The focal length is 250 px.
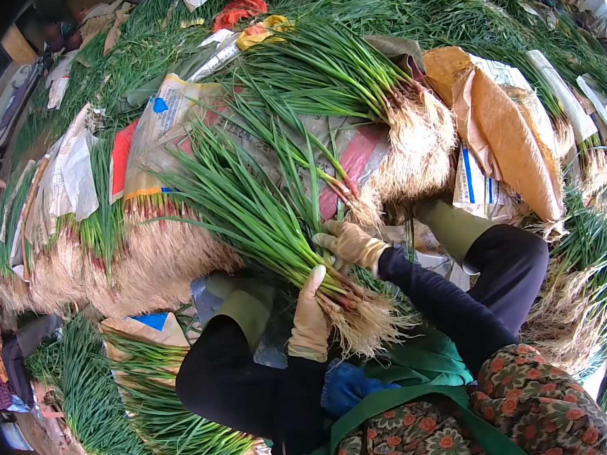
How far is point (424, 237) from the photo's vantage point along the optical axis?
762 mm

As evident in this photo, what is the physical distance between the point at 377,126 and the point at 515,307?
1.633ft

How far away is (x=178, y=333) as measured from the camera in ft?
2.326

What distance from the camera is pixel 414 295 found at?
0.348 metres

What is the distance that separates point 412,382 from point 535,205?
0.578 meters

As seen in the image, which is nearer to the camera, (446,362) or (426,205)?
(446,362)

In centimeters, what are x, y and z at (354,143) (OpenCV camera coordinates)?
(11.4, -19.4, 55.0)

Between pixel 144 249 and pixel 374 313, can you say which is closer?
pixel 374 313

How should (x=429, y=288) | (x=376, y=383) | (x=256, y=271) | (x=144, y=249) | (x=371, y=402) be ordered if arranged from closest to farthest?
(x=371, y=402) < (x=376, y=383) < (x=429, y=288) < (x=144, y=249) < (x=256, y=271)

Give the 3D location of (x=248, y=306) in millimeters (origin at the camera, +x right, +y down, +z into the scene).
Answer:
(-113, 158, 483)

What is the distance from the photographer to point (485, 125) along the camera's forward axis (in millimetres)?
498

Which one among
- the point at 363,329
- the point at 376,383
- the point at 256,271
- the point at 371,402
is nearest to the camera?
the point at 371,402

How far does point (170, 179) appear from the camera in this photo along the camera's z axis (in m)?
0.520

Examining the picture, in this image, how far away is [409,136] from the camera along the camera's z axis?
18.78 inches

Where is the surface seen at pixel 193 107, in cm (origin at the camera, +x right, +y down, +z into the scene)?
(-31.8, -33.6, 61.0)

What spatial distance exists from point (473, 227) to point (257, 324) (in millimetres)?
535

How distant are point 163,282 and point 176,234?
0.534ft

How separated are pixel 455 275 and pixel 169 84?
110.1cm

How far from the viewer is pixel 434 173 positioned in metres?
0.583

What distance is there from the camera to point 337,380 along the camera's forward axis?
30.7 cm

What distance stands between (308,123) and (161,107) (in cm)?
43.1

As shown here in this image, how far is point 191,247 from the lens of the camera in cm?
56.0
